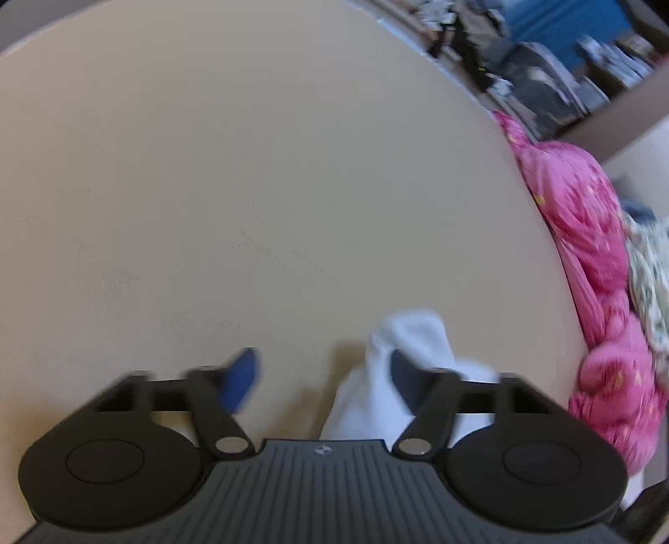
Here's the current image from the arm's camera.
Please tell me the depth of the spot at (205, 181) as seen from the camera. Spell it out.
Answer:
twenty-two centimetres
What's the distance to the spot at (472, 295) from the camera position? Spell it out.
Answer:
thirty-six centimetres
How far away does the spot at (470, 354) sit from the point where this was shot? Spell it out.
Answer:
thirty-one centimetres
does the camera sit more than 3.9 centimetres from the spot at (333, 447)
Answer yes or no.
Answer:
yes
